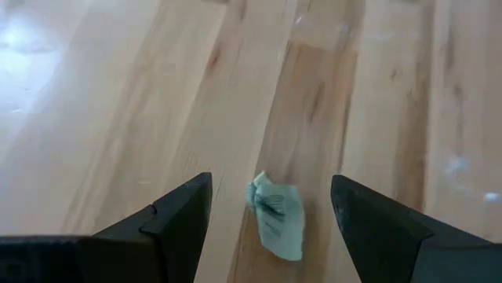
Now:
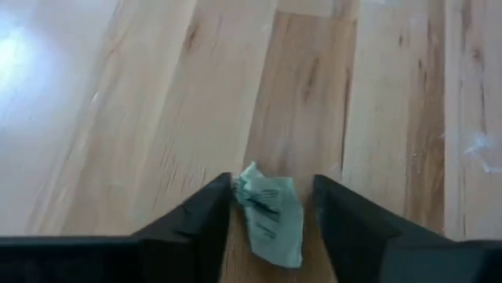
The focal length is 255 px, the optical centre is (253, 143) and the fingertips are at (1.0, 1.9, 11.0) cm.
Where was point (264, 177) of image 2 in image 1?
[272, 184]
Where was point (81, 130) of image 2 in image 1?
[115, 135]
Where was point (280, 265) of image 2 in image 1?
[283, 258]
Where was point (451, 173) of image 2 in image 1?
[431, 190]
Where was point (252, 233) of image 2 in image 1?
[261, 231]
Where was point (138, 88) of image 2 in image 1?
[166, 101]
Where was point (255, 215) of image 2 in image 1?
[264, 215]
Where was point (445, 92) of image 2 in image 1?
[428, 121]
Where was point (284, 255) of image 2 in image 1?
[287, 250]
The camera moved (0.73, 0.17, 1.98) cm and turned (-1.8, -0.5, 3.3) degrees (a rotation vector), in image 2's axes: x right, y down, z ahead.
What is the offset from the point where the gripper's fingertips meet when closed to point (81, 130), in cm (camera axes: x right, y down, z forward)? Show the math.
Same point in image 1: (115, 135)
Lens distortion: small
With the camera's turn undone = (115, 135) rotated by (1.8, 0.5, -3.3) degrees = (117, 135)
Shift in x = 117 - 81 = 36 px
Pixels from centre = 117 - 253 = -136 px
Depth = (focal length * move right - pixels from centre * move ahead) / shift = (255 * 0.73 - (-136) * 1.98) / 36 = (186.15 - (-269.28)) / 36 = 455.43 / 36 = 12.7 cm
Right of the camera = (x - centre x) * depth / focal length = (81 - 253) * 12.7 / 255 = -8.6 cm
Down from the camera = (y - centre y) * depth / focal length = (130 - 143) * 12.7 / 255 = -0.6 cm
From the fingertips = (right, down, depth) - fingertips = (-8.6, -0.6, 12.7) - (1.0, 1.9, 11.0) = (-9.6, -2.5, 1.7) cm
Would the fingertips close on that exact spot? no
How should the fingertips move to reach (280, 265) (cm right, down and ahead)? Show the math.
Same point in image 1: (283, 258)
Lens distortion: small
With the camera's turn undone = (283, 258) rotated by (1.8, 0.5, -3.3) degrees = (291, 247)
Shift in y = 247 - 265 = -18 px
Pixels from centre = 247 - 143 = 104 px
Depth = (focal length * move down - pixels from centre * move ahead) / shift = (255 * 0.17 - 104 * 1.98) / (-18) = (43.35 - 205.92) / (-18) = -162.57 / (-18) = 9.0 cm
Right of the camera = (x - centre x) * depth / focal length = (280 - 253) * 9.0 / 255 = 1.0 cm
Down from the camera = (y - centre y) * depth / focal length = (265 - 143) * 9.0 / 255 = 4.3 cm
From the fingertips = (right, down, depth) - fingertips = (1.0, 4.3, 9.0) - (1.0, 1.9, 11.0) = (0.0, 2.4, -2.0) cm
Would the fingertips close on that exact spot? maybe
